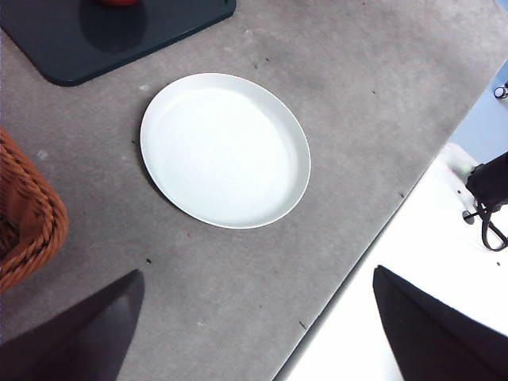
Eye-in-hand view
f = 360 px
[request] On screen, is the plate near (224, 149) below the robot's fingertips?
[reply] No.
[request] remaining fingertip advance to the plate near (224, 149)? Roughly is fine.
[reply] About 0.28 metres.
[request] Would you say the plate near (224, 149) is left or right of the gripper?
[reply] Left.
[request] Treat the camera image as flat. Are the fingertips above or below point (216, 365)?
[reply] Above.
